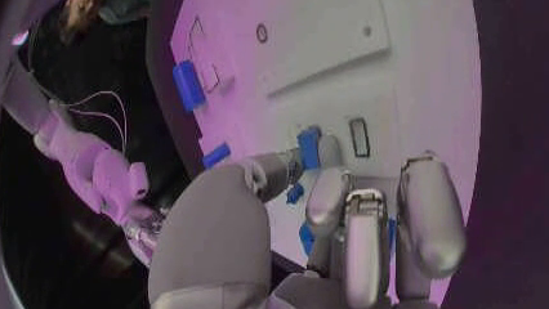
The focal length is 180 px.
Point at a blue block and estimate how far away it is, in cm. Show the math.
Location: (186, 77)
Edge pixels: (180, 62), (196, 107)
Apparent size = √((196 - 180)² + (107 - 62)²) = 48 px
True size ≈ 6.0 cm
Distance from the camera = focal length · true size / apparent size = 180 · 6.0 / 48 = 22.5 cm
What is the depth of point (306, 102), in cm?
13.2
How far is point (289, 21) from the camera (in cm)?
10.6
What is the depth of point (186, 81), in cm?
20.9
